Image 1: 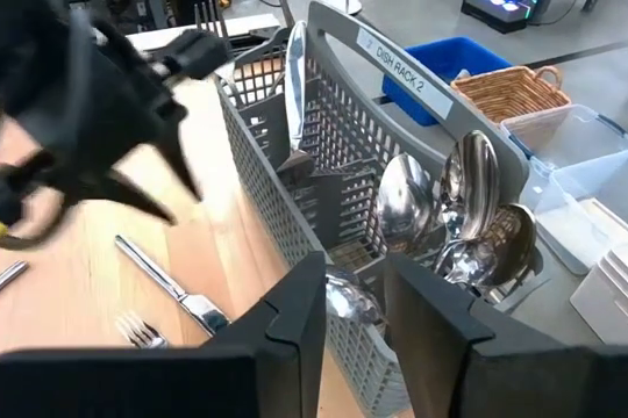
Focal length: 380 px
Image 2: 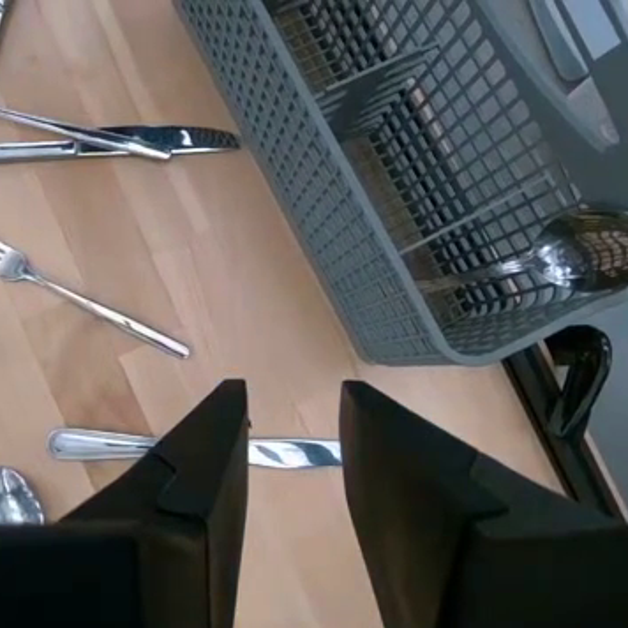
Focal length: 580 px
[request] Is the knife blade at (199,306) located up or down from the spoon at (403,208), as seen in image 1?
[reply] Down
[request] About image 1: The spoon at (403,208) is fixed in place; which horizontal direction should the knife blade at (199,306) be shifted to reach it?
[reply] Right
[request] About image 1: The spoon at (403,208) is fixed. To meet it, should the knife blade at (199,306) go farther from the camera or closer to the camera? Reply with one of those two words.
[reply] Closer
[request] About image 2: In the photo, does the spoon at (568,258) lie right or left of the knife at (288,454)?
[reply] Right
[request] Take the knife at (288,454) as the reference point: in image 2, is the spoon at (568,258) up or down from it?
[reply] Up
